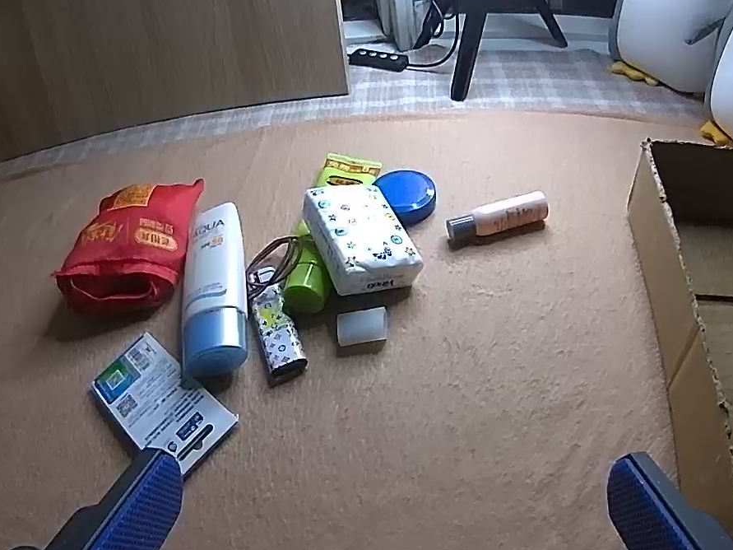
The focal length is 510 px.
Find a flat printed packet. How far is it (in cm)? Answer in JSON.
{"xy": [162, 393], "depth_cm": 28.6}
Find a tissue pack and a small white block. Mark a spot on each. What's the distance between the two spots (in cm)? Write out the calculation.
Tissue pack: at (362, 240), depth: about 30.1 cm
Small white block: at (362, 327), depth: about 29.6 cm
Difference across the image: about 5.1 cm
Depth difference = 30.1 - 29.6 = 0.5 cm
Straight-line distance = sqrt(difference across the image^2 + depth difference^2) = sqrt(5.1^2 + 0.5^2) = 5.1 cm
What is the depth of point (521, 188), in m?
0.37
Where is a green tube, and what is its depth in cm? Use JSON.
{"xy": [308, 276], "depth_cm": 30.9}
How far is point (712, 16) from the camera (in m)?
0.34
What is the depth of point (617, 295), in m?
0.30
